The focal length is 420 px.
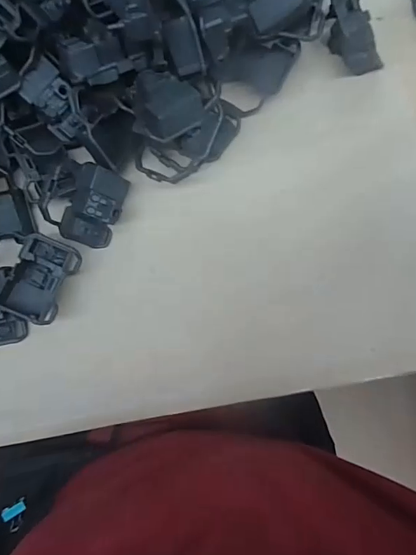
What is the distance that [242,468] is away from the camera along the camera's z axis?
0.968 ft

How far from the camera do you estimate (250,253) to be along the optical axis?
408 millimetres

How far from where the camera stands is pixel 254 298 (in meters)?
0.411

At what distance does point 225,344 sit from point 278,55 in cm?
26.9

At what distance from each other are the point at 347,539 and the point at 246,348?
20.9cm

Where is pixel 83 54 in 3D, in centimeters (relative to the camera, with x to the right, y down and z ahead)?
(-9.5, -17.0, 30.8)

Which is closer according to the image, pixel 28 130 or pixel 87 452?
pixel 28 130

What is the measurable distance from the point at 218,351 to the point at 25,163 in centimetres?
24.3

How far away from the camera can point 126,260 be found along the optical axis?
0.387m

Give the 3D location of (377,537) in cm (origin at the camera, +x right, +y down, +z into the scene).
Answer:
(7.9, 12.1, 20.6)

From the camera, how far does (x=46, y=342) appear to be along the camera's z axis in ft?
1.261

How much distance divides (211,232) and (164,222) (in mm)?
47

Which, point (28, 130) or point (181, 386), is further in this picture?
point (181, 386)

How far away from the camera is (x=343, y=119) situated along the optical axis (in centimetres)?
38.3

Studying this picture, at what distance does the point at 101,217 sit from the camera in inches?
13.72

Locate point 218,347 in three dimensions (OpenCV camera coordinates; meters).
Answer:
(0.010, 0.067, 0.407)

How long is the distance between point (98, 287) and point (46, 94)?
0.170m

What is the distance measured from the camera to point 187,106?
0.303 metres

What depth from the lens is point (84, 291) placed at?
385 millimetres
